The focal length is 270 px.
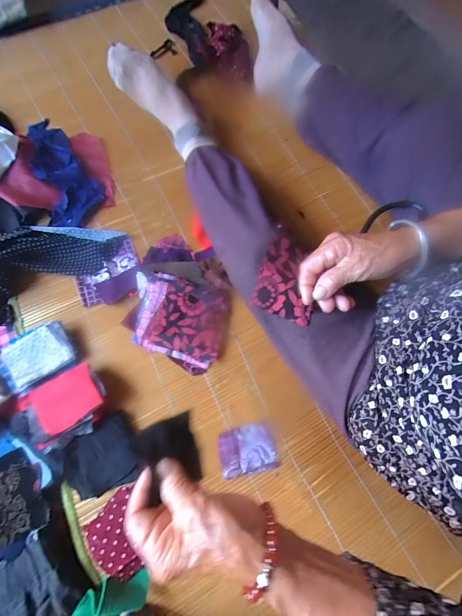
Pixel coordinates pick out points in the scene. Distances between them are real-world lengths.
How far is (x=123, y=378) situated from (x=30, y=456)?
138mm

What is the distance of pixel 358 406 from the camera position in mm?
326

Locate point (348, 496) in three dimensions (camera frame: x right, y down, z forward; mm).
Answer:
(168, 268, 382)

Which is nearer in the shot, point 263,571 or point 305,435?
point 263,571

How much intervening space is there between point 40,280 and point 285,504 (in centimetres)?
49.1

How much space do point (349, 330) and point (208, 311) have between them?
7.92 inches

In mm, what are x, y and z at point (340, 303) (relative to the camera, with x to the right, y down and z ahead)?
(124, -5, 302)

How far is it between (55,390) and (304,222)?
1.534 feet

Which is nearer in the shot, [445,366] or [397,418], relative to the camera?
[445,366]

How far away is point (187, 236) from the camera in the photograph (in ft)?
1.54

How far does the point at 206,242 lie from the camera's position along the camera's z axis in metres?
0.46

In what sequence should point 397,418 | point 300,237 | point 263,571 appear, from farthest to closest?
1. point 300,237
2. point 397,418
3. point 263,571

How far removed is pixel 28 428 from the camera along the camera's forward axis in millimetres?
346

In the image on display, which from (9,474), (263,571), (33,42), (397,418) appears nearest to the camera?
(263,571)

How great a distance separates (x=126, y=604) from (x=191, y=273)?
0.41 metres

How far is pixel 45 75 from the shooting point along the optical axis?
0.55 meters

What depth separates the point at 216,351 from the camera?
0.40 metres

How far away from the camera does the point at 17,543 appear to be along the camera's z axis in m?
0.33

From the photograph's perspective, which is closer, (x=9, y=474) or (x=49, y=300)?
(x=9, y=474)

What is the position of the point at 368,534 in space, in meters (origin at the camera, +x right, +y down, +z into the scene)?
(0.186, 0.307, 0.365)

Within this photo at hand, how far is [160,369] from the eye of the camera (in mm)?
398

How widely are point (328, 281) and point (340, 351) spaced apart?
96 millimetres

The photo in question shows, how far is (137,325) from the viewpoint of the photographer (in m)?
0.40
